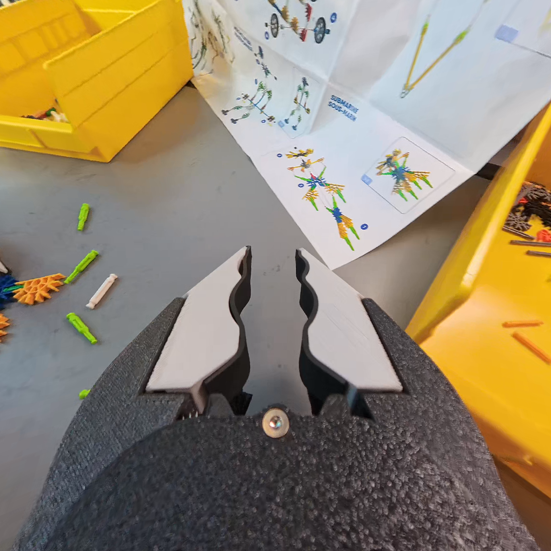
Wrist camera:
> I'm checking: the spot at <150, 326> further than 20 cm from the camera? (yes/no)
no
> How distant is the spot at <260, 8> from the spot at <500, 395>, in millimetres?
It comes to 427 mm.
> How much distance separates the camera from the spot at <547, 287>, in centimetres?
About 18.8 cm.
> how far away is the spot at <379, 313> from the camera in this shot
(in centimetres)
It's 8.8 cm away.
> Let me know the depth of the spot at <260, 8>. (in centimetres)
Depth: 26.0 cm.
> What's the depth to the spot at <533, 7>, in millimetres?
Close to 153 mm.
